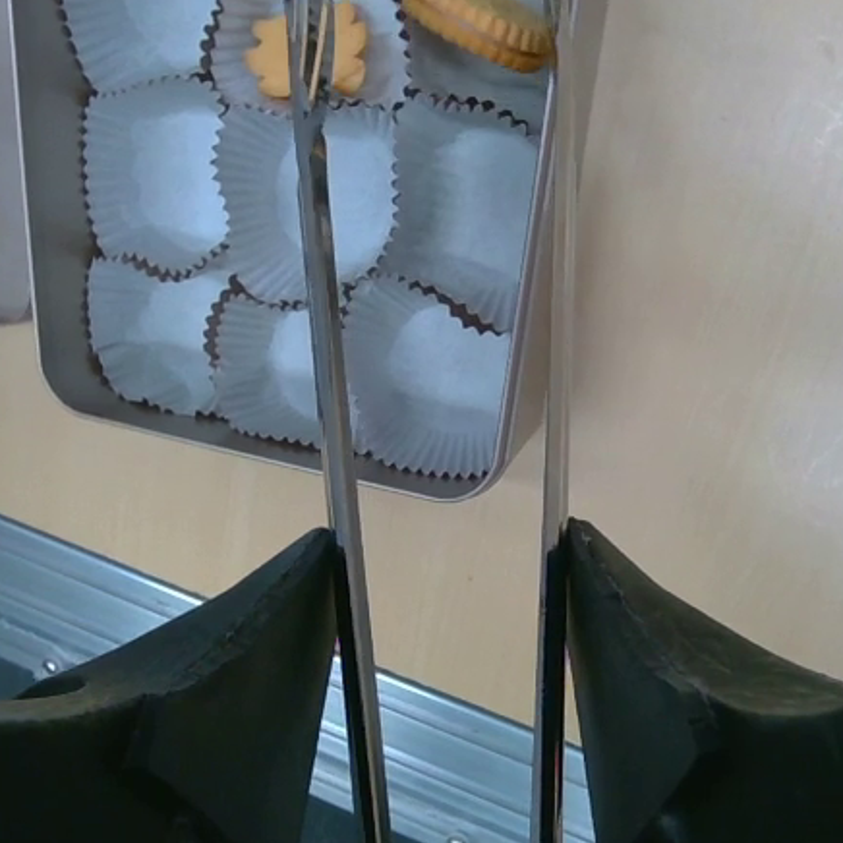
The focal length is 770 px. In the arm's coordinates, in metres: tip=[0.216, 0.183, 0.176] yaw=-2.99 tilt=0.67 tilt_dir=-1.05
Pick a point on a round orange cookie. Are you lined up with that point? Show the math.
Round orange cookie: pixel (474, 20)
Going straight down, the gripper lands at: (575, 393)
Offset right in the picture ≈ -0.024 m
Offset up in the picture ≈ 0.120 m
Picture right, in the arm's axes = (cos(yaw), sin(yaw)) = (cos(-2.99), sin(-2.99)) = (-0.989, -0.151)
Picture up, in the arm's axes = (-sin(yaw), cos(yaw)) = (0.151, -0.989)
Move = offset right · picture right + offset up · picture up = -0.024 · (-0.989, -0.151) + 0.120 · (0.151, -0.989) = (0.042, -0.115) m
New position = tip + move = (0.216, 0.183) + (0.042, -0.115) = (0.258, 0.068) m
Distance to move = √(0.042² + (-0.115)²) = 0.122 m
Lined up (within 0.02 m)? 0.122 ≥ 0.02, so no
